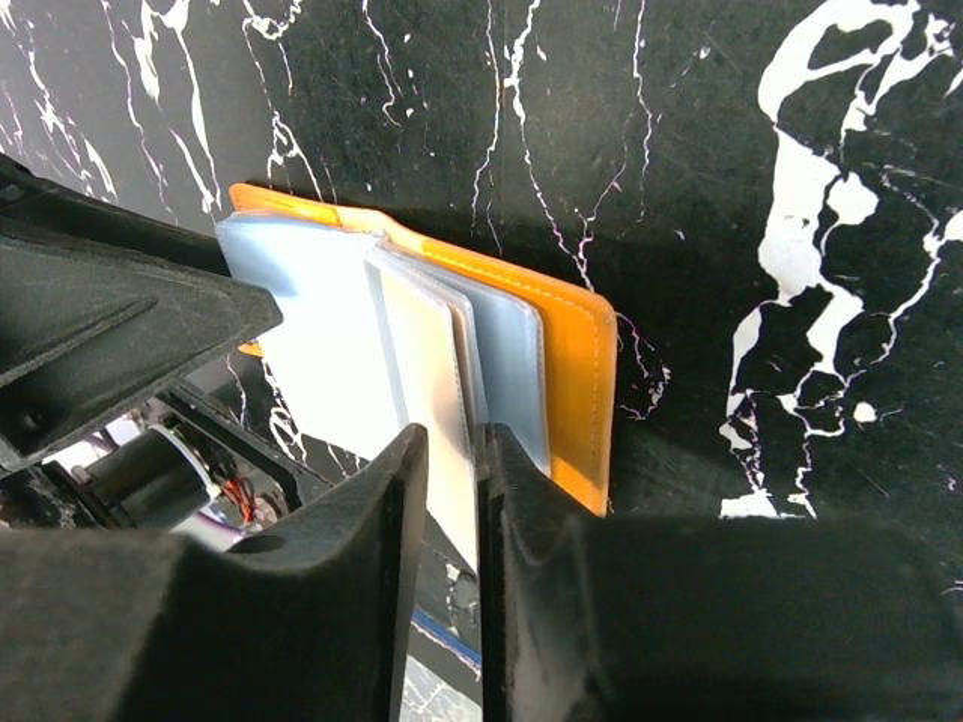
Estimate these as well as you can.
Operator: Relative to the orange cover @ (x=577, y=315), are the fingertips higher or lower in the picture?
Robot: Lower
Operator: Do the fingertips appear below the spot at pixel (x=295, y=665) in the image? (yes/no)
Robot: No
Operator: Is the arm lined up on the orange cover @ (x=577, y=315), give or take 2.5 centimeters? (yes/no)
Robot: No
